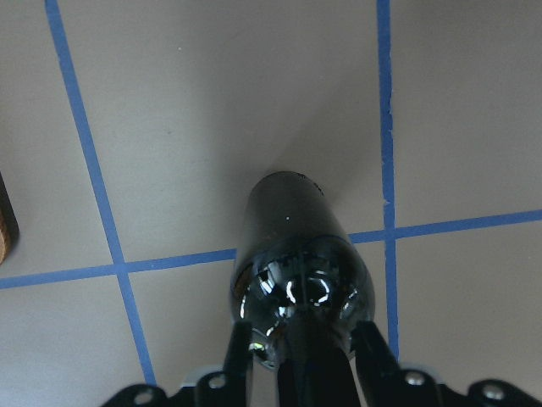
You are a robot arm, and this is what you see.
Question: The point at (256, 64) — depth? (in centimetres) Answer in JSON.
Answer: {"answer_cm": 30.1}

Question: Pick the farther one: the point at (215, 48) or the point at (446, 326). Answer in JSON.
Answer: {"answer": "point at (446, 326)"}

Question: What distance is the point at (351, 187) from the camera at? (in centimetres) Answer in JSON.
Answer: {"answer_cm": 33.3}

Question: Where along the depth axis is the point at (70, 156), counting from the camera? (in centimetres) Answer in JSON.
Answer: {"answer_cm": 31.9}

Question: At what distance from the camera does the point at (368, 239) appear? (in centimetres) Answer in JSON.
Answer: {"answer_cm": 34.7}

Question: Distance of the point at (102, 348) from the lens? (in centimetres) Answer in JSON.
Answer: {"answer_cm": 37.6}

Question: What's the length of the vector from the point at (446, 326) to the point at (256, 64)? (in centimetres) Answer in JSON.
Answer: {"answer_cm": 29.7}

